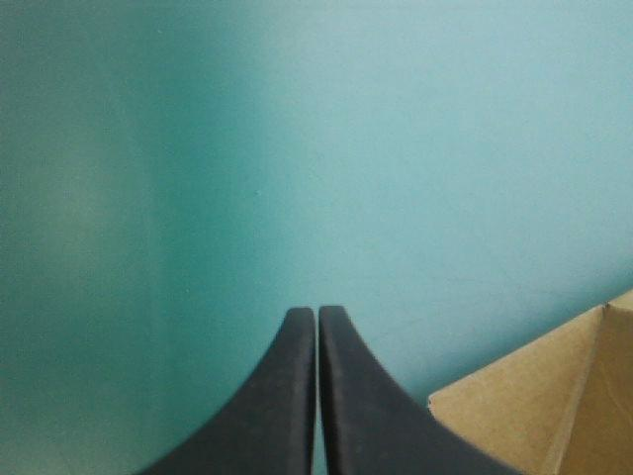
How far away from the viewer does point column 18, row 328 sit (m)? about 0.299m
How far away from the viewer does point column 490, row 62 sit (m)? about 0.425m
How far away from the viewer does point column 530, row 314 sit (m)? about 0.331m
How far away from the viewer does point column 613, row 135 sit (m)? about 0.403m
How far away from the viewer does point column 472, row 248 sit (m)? about 0.348m
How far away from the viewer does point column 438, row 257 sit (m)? about 0.343m
